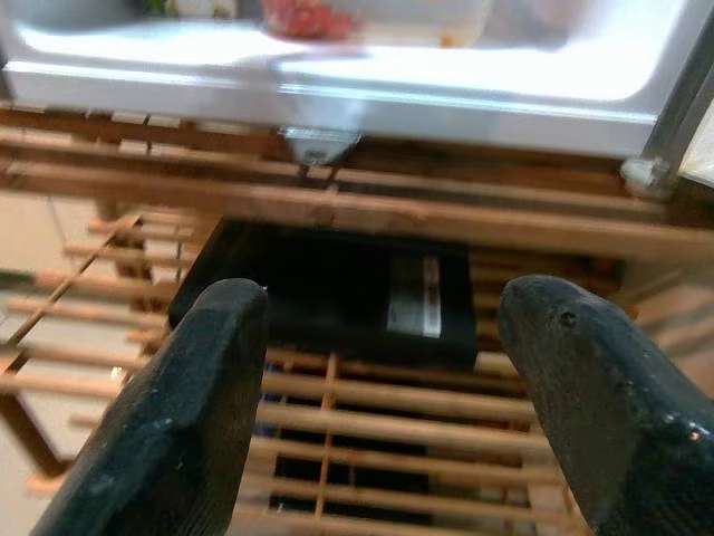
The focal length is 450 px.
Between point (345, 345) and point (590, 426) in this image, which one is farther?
point (345, 345)

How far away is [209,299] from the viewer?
81 mm

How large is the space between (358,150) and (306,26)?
104mm

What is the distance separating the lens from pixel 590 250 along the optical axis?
22.6 centimetres

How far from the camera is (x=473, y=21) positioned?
308 mm

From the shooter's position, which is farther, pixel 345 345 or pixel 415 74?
pixel 345 345

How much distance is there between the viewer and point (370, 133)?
26.7 centimetres

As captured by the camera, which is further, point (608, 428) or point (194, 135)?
point (194, 135)

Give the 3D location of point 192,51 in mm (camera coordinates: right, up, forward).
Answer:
(-100, 127, 266)

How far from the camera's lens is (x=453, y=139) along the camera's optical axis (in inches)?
10.44

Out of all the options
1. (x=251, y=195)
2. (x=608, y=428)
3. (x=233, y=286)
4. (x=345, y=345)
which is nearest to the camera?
(x=608, y=428)

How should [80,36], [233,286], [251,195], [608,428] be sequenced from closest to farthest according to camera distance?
[608,428], [233,286], [251,195], [80,36]

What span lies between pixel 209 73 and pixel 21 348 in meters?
0.292

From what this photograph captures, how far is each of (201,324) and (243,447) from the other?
25 millimetres

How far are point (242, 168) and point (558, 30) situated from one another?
0.257m

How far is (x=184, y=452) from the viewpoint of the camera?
2.21 inches

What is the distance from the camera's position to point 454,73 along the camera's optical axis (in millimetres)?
257

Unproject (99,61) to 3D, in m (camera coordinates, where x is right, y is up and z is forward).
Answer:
(-0.151, 0.117, 0.257)

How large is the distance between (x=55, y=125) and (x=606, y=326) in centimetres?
32.5

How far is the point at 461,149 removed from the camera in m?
0.273

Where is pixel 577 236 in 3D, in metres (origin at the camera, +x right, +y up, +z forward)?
(0.107, 0.014, 0.221)

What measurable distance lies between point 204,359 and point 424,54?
0.278 meters

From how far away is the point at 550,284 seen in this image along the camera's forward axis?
86mm
